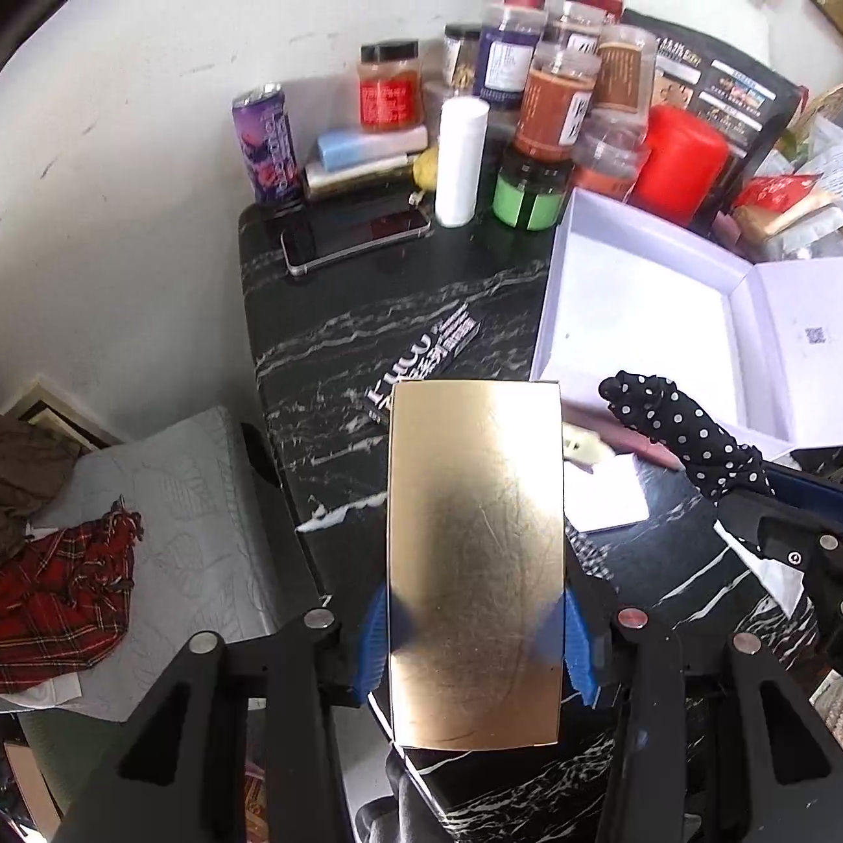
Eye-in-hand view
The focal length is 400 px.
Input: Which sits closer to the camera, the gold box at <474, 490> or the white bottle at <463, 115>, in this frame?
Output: Pretty sure it's the gold box.
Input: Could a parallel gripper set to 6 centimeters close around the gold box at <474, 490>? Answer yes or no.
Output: yes
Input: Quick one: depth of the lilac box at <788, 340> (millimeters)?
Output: 275 millimeters or so.
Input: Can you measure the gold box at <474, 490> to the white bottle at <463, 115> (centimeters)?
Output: It's about 31.5 centimeters.
